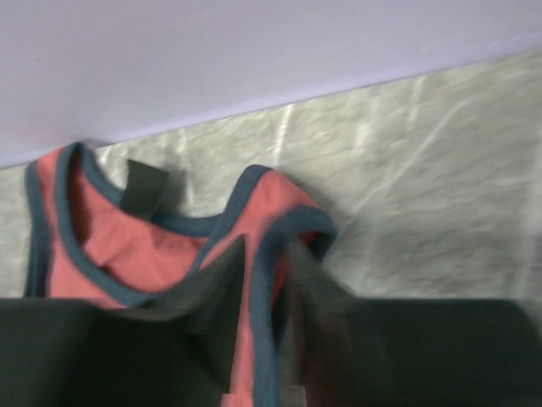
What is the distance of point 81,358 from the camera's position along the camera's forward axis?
37 millimetres

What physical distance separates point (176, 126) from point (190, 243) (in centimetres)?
9.4

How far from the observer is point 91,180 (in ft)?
0.953

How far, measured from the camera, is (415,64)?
18.3cm

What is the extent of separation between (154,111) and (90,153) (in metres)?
0.102

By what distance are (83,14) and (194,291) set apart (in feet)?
0.420

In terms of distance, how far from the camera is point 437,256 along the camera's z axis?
17.7 centimetres

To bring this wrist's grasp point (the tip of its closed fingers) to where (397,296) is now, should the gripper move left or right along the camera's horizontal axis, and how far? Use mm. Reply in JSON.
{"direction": "right", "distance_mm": 72}

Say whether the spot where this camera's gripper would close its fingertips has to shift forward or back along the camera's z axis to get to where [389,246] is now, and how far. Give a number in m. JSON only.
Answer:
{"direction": "forward", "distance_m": 0.038}

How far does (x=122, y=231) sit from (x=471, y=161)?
0.801ft

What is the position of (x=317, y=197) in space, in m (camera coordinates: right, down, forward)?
(0.025, -0.003, 0.208)

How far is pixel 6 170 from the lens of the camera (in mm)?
367

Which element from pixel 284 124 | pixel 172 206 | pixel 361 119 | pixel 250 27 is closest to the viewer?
pixel 250 27

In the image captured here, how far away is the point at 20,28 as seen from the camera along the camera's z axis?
0.145m

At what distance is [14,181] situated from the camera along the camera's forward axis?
0.358m

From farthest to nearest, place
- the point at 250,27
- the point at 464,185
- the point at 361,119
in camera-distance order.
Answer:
the point at 361,119 → the point at 464,185 → the point at 250,27

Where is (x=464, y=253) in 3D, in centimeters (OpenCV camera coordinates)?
(9.7, 2.7, 17.1)

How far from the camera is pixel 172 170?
261 millimetres

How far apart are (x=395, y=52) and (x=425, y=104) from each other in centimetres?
3.4

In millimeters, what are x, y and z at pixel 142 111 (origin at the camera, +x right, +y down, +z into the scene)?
(-98, -66, 241)

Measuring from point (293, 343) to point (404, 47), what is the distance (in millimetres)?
179

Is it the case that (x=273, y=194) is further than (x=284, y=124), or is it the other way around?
(x=284, y=124)

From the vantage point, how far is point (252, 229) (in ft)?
0.646

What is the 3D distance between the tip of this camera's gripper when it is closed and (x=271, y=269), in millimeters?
42

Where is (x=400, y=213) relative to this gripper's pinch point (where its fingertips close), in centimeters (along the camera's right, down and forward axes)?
(7.4, -1.2, 3.7)

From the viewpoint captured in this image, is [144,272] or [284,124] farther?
[144,272]

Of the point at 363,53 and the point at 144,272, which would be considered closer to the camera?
the point at 363,53
